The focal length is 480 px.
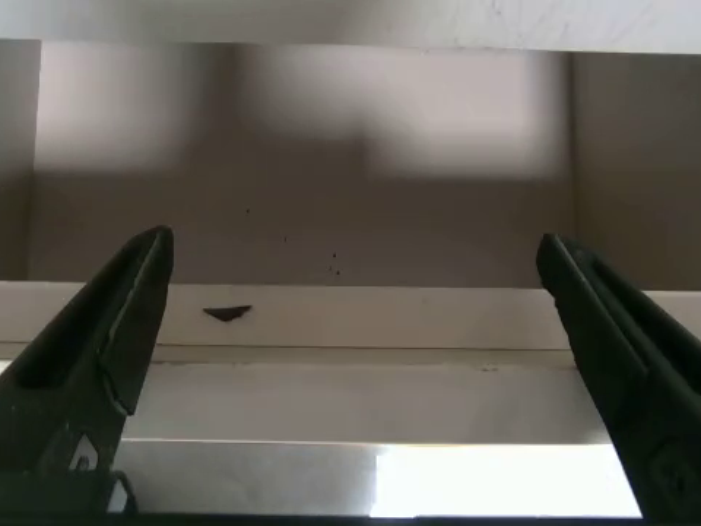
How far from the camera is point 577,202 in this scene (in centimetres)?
29.3

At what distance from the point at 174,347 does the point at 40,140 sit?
22.9 centimetres

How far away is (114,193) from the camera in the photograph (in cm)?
27.7

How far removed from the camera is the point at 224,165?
0.918 feet

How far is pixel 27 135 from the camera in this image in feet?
0.86

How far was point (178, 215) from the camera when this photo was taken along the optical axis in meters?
0.28

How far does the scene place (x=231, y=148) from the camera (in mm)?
278

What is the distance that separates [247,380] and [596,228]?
0.23 m

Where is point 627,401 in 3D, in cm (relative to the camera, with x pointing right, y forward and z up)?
(5.1, 9.1, -2.6)

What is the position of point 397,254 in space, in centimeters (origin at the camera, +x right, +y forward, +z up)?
(2.6, 27.5, 0.5)

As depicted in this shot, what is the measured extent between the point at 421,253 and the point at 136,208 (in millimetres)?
170

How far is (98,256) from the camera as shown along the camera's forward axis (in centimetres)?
27.1

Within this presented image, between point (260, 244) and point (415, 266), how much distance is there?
0.297 feet

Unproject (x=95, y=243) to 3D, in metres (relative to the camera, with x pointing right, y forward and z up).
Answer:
(-0.151, 0.273, 0.012)

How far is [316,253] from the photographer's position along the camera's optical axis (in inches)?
10.84

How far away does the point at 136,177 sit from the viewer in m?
0.28
